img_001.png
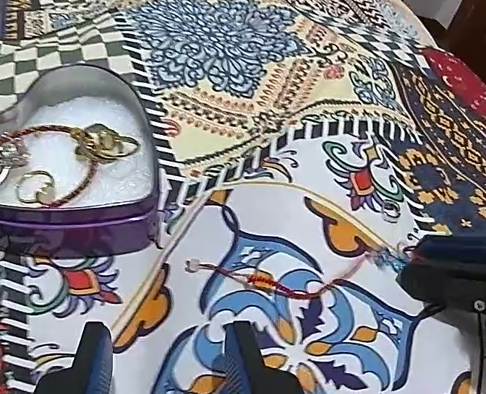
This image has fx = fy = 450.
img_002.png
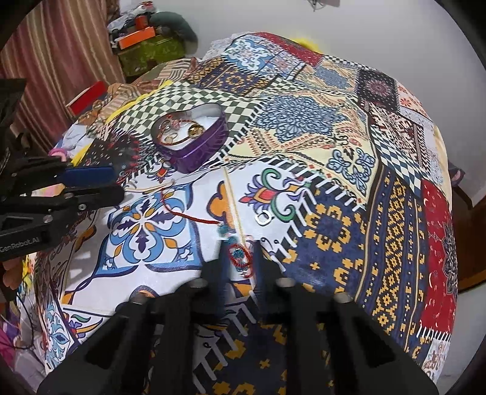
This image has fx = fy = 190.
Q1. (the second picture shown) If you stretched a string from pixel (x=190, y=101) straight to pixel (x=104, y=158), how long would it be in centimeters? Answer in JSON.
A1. {"answer_cm": 17.3}

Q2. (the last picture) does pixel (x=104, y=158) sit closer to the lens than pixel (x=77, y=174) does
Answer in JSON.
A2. {"answer": false}

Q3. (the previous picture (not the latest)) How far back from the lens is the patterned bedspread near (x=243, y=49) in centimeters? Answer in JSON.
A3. {"answer_cm": 29.8}

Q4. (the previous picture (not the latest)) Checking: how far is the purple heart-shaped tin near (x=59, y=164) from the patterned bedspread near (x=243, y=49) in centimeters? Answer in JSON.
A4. {"answer_cm": 16.5}

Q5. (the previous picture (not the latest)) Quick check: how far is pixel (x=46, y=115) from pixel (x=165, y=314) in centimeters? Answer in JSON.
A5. {"answer_cm": 11.8}

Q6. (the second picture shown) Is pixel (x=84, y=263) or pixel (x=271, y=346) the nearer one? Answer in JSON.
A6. {"answer": "pixel (x=271, y=346)"}

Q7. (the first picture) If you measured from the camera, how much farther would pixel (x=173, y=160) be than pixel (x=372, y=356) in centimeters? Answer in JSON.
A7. {"answer_cm": 8.7}

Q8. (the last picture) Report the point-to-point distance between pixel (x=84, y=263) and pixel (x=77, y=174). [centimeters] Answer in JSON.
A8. {"answer_cm": 7.6}

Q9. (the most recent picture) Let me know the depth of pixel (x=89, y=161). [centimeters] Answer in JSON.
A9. {"answer_cm": 25.7}

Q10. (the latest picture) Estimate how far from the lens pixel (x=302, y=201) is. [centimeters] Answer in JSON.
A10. {"answer_cm": 14.1}

